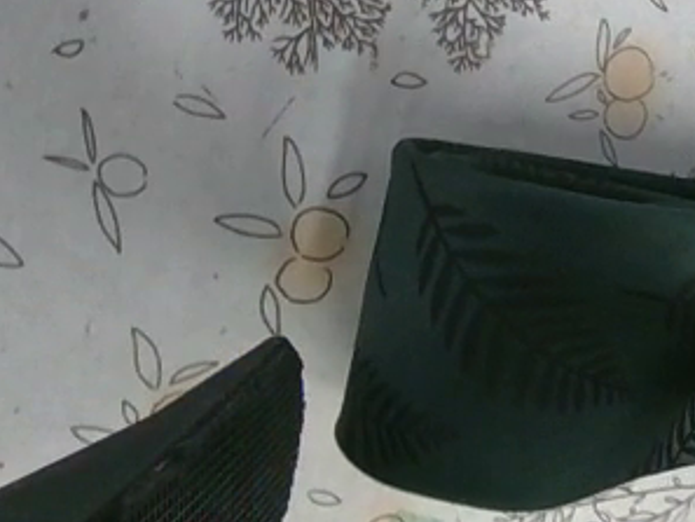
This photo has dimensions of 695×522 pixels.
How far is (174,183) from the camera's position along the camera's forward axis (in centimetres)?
15.8

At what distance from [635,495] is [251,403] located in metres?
0.106

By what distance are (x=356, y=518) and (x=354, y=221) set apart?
0.055 m

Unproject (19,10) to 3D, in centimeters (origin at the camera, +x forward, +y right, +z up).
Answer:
(14.6, -4.4, 3.4)

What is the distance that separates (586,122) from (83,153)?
0.082 meters

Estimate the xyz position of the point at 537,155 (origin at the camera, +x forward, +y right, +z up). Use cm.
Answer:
(17.0, 3.3, 1.8)

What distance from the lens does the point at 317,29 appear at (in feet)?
0.515

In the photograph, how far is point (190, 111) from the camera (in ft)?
0.510

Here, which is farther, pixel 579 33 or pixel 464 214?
pixel 579 33

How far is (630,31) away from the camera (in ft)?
0.561

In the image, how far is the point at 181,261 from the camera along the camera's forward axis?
0.531 feet

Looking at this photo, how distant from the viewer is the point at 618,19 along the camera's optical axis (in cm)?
17.0

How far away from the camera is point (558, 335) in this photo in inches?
5.55

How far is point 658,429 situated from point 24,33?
0.109m

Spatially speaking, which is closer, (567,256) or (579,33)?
(567,256)

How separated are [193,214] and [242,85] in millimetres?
21

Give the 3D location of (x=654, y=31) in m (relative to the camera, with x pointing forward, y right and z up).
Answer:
(0.172, 0.054, 0.041)

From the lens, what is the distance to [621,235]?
0.138 m

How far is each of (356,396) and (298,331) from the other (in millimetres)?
24

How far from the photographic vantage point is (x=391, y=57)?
16.1 cm
